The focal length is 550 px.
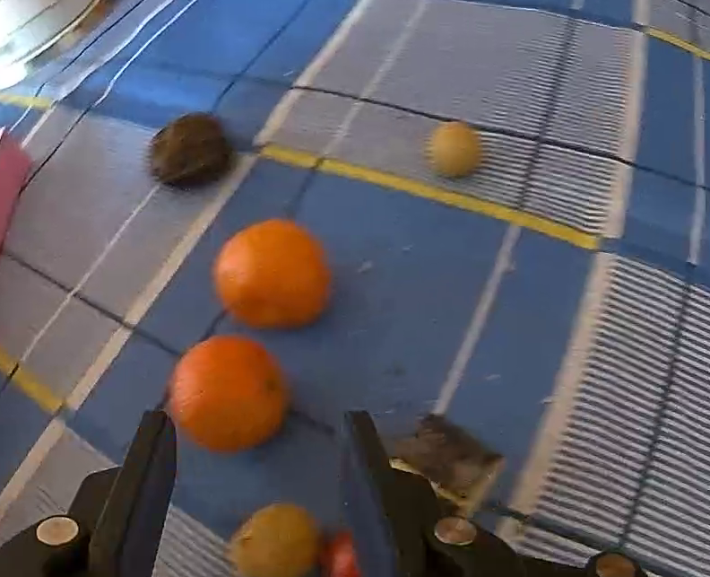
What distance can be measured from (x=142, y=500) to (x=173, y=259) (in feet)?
0.546

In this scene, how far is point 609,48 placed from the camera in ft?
0.843

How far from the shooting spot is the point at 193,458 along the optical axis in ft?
0.607

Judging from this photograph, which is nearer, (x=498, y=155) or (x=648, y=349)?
(x=648, y=349)

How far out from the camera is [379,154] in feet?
0.811

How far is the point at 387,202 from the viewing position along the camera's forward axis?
0.233 metres

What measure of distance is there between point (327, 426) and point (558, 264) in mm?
105

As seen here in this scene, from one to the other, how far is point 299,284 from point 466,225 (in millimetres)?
76

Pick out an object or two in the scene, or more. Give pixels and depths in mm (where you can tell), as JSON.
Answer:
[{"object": "dark cut chunk", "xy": [446, 456], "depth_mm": 142}, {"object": "yellowish small fruit", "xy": [276, 543], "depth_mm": 145}, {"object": "small pale yellow ball-like fruit", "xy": [454, 148], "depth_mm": 224}, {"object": "red small fruit", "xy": [343, 563]}]

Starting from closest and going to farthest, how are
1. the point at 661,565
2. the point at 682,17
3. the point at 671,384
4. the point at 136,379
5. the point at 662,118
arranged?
the point at 661,565 < the point at 671,384 < the point at 136,379 < the point at 662,118 < the point at 682,17

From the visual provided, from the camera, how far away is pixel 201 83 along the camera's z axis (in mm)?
300

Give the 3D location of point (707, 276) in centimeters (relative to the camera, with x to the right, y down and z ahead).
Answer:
(14.2, -0.4, 18.6)

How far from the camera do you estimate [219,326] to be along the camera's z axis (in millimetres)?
214

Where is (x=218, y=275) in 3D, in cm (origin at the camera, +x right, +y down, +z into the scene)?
(-4.9, -0.4, 19.4)

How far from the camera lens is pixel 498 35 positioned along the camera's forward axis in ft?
0.909

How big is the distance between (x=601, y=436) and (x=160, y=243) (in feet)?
0.658

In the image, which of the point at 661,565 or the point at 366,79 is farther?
the point at 366,79

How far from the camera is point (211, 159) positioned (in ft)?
0.799
